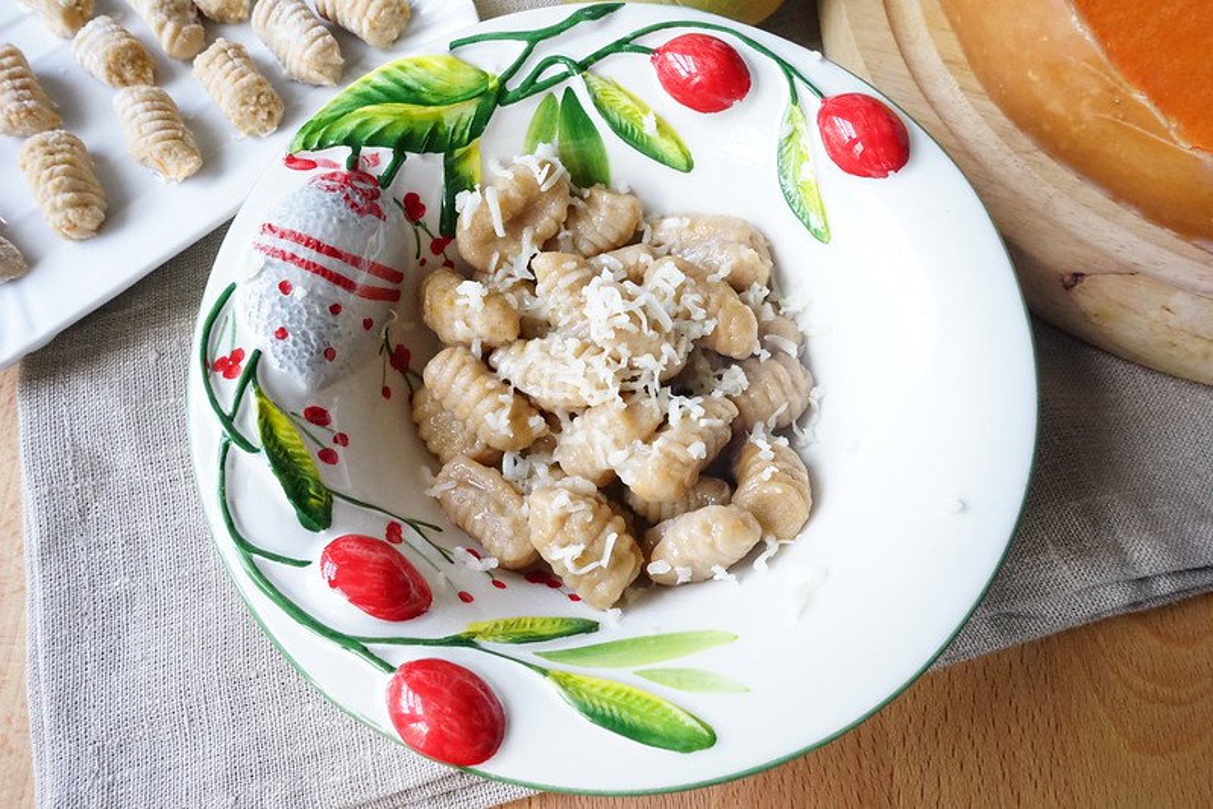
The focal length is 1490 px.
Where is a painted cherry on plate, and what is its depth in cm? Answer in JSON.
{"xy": [445, 712], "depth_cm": 38.8}
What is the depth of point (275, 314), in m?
0.432
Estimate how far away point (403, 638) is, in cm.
40.2
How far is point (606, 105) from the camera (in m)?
0.478
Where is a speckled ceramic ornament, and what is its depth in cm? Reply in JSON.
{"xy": [325, 277], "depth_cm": 44.6}
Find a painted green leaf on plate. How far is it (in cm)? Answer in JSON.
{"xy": [406, 108], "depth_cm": 46.2}
